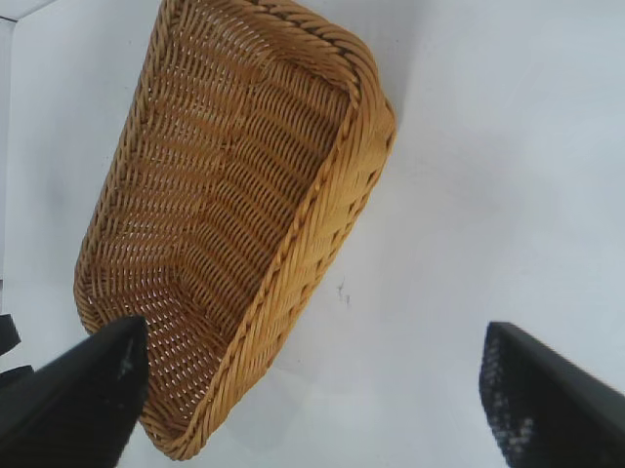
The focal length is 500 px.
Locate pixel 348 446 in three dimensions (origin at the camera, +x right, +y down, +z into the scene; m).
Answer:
(0.021, 0.145, 0.326)

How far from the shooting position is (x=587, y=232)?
0.254 m

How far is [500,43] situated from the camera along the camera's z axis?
285 millimetres

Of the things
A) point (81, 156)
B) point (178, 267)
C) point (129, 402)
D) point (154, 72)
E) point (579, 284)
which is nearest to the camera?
point (129, 402)

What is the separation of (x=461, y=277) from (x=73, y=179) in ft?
1.432

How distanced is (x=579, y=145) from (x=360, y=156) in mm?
112

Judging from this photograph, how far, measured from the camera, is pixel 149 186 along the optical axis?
0.378 m

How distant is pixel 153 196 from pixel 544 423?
341 millimetres

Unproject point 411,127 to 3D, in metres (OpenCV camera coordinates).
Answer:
(0.060, -0.060, 0.314)

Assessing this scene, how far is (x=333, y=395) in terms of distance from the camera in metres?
0.335

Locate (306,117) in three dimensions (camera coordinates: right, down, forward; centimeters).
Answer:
(-0.7, -7.6, 35.8)

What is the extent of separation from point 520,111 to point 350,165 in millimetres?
104

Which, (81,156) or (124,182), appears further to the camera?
(81,156)

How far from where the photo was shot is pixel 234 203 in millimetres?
395

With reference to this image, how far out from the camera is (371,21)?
1.102 ft

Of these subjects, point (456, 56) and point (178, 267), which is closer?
point (456, 56)

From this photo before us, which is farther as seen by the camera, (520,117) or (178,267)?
(178,267)

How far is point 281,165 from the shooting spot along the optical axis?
36.9 cm

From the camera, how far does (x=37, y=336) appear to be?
0.570 metres

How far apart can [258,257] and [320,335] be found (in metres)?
0.077

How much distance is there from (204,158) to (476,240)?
0.716ft

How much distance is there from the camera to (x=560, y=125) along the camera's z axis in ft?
0.866

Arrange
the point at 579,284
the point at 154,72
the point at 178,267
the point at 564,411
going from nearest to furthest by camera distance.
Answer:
the point at 564,411
the point at 579,284
the point at 154,72
the point at 178,267
